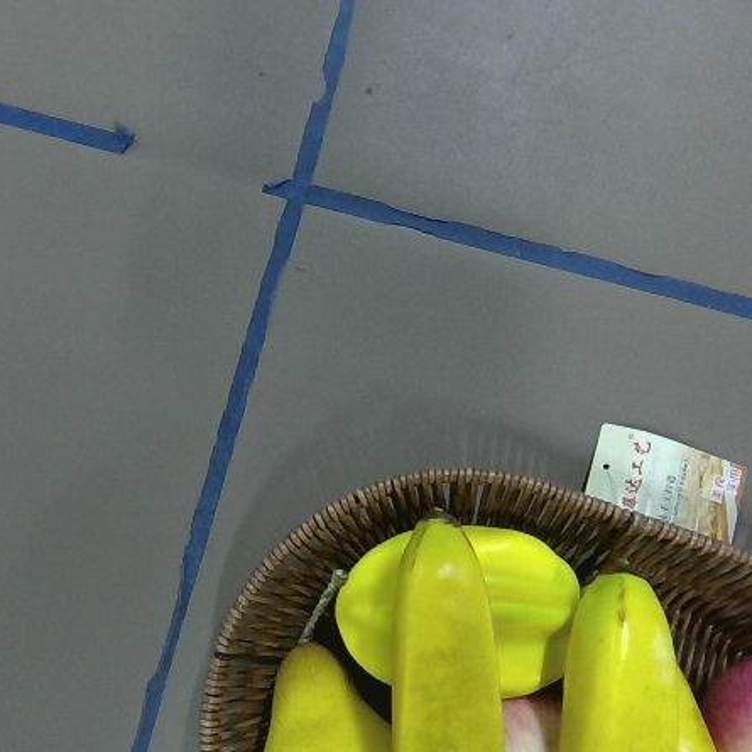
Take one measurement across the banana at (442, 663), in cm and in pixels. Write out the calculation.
Actual span ≈ 3.6 cm
Edges: (394, 663), (497, 663)
Span in pixels = 497 − 394 = 103 px
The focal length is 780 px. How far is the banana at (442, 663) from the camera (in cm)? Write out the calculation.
Distance = focal length × actual span ÷ span in pixels = 780 × 3.6 ÷ 103 = 27.3 cm
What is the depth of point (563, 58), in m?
0.386
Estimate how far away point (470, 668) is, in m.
0.274
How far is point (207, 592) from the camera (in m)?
0.386
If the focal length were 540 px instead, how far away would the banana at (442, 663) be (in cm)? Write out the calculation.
Distance = focal length × actual span ÷ span in pixels = 540 × 3.6 ÷ 103 = 18.9 cm
